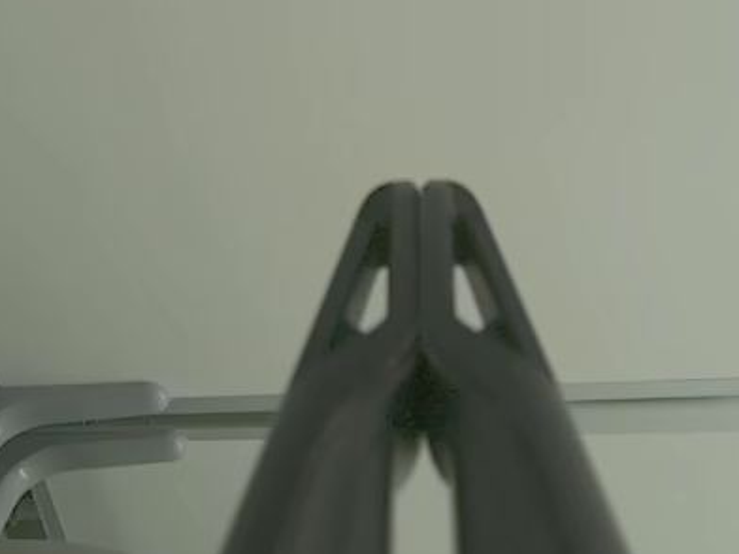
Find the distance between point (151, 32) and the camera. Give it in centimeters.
66.7 cm.

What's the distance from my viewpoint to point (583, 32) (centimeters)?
About 64.6 cm.

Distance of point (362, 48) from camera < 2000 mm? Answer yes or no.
yes

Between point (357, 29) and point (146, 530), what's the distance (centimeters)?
I'd say 69.0 cm.

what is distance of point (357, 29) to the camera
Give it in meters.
I'd estimate 0.655 m.

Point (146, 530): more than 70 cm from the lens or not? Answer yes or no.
yes

